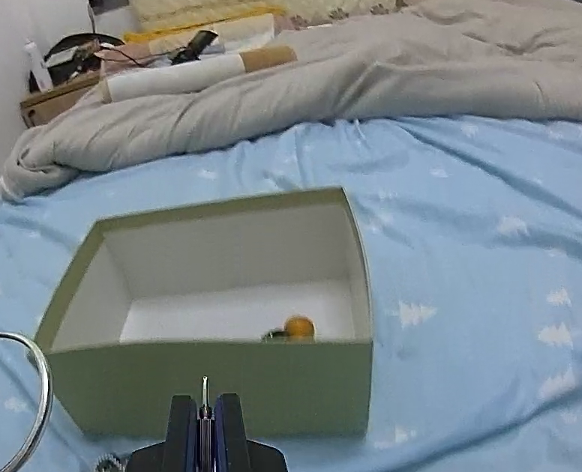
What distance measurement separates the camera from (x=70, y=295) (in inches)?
13.88

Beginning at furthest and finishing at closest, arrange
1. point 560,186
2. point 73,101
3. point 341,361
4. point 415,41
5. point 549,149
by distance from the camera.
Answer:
point 73,101, point 415,41, point 549,149, point 560,186, point 341,361

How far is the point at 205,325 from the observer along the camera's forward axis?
1.418 ft

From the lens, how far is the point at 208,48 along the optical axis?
3.640ft

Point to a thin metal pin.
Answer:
(202, 464)

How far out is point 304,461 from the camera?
30.4 centimetres

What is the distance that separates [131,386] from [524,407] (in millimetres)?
292

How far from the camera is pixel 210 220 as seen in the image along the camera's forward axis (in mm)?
418

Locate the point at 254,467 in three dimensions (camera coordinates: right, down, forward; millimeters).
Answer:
(-6, 47, 86)

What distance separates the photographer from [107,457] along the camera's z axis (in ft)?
1.025

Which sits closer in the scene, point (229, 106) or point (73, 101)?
point (229, 106)

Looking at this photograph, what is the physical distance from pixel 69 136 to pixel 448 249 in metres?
0.663

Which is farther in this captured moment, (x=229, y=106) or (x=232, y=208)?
(x=229, y=106)

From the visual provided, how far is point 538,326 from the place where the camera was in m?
0.375

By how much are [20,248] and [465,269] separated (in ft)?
2.013

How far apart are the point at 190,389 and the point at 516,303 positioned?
1.008 ft

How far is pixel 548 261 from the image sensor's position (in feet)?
1.427

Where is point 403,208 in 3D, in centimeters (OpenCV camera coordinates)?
(13.1, -3.3, 52.9)
